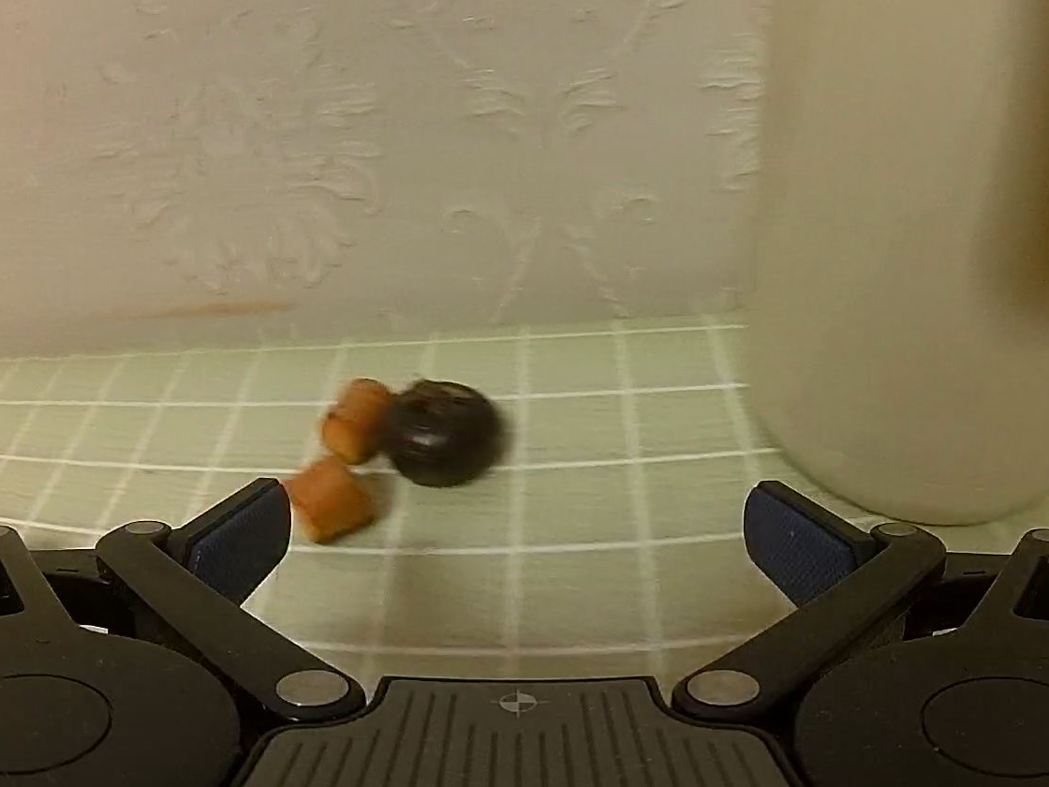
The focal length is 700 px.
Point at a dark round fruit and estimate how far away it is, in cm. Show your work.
Location: (443, 433)
Edge pixels: (381, 433), (502, 433)
Size in the image = 502 - 381 = 121 px
Real size ≈ 3.9 cm
Distance from the camera = focal length * real size / size in the image = 700 * 3.9 / 121 = 22.6 cm
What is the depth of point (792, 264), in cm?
18.5
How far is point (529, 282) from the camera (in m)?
0.301
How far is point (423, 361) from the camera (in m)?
0.278
